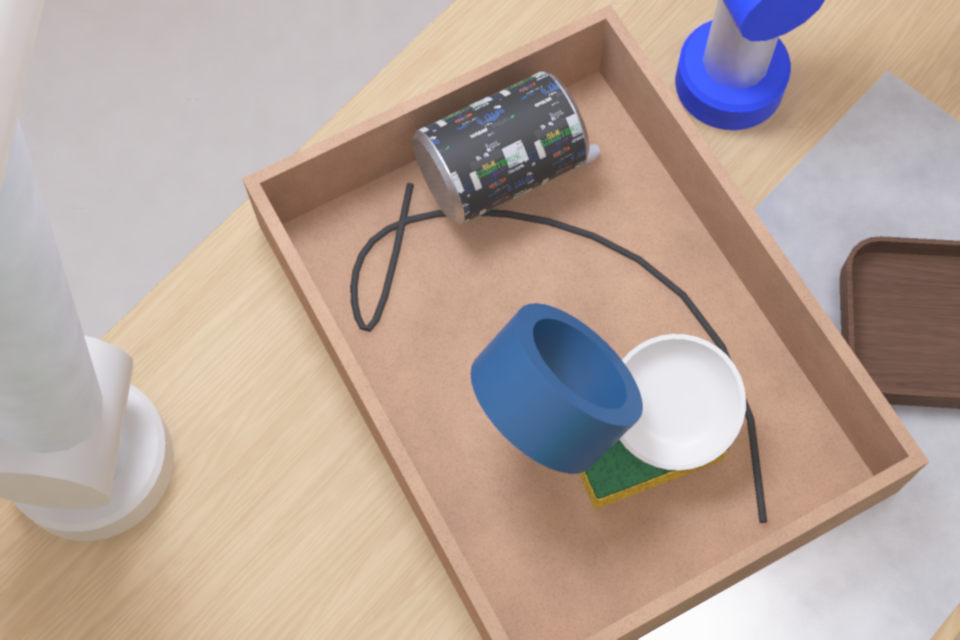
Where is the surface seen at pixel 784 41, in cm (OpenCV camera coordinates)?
(24.2, -22.1, 109.0)

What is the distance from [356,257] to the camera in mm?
1017

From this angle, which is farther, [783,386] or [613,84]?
[613,84]

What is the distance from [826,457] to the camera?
0.95m

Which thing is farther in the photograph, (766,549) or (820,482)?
(820,482)

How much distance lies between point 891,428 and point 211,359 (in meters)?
0.47

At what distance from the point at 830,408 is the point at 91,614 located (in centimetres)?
52.8

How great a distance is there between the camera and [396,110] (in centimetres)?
98.1

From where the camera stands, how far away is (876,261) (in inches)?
39.81

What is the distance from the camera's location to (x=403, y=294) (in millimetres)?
1005

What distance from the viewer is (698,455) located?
0.92 meters

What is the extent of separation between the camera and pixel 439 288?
100.7 cm

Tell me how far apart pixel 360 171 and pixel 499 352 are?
234mm

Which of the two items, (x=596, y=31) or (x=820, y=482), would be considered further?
(x=596, y=31)

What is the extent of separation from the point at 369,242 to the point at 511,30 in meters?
0.22

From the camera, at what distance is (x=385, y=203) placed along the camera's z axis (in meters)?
1.03

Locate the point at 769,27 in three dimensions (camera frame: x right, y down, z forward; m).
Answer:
(0.198, -0.200, 0.939)

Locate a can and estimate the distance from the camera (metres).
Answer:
(501, 147), 0.958 metres
